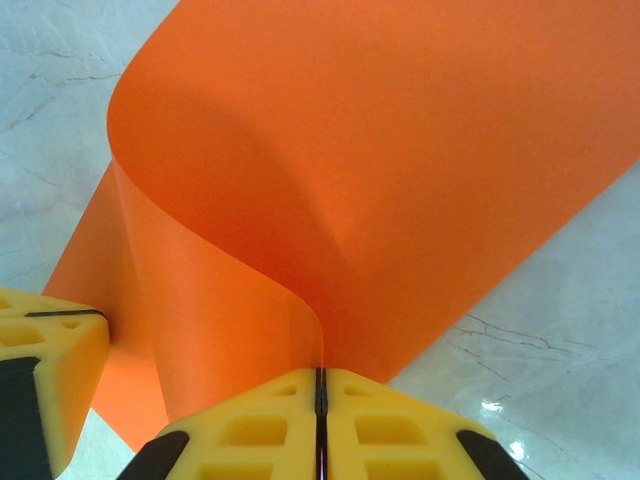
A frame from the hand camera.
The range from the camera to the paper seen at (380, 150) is 8.8 cm.
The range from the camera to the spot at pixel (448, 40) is 8.0 cm.
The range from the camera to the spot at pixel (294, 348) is 10.3 cm.
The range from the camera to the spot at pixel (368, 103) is 8.7 cm.
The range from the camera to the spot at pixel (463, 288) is 8.8 cm.
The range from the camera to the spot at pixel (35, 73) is 11.6 cm.
